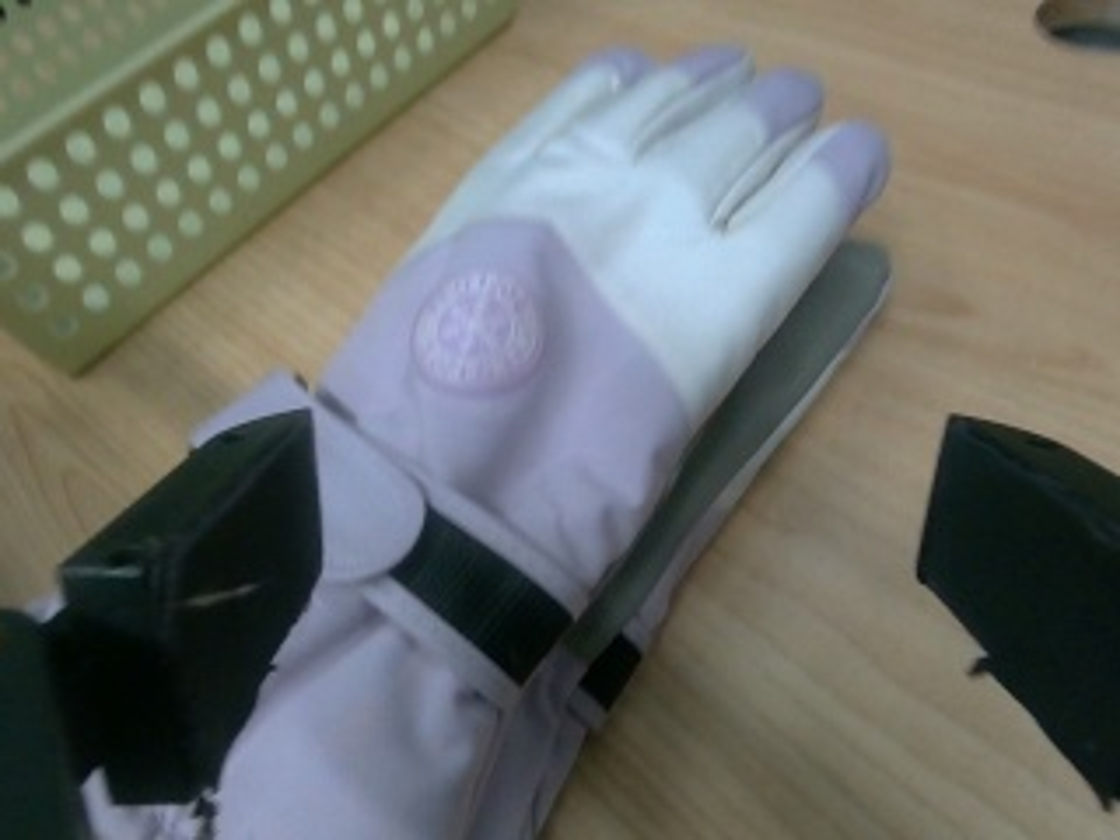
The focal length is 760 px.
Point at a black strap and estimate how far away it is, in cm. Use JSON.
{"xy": [481, 607], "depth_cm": 13.7}
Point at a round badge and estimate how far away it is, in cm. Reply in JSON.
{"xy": [477, 327], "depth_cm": 16.2}
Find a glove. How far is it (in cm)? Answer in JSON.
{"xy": [575, 351], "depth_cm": 16.6}
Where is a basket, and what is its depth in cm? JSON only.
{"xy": [120, 159], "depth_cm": 26.2}
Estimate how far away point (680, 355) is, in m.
0.164
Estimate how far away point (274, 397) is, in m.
0.173
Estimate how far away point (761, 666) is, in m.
0.187
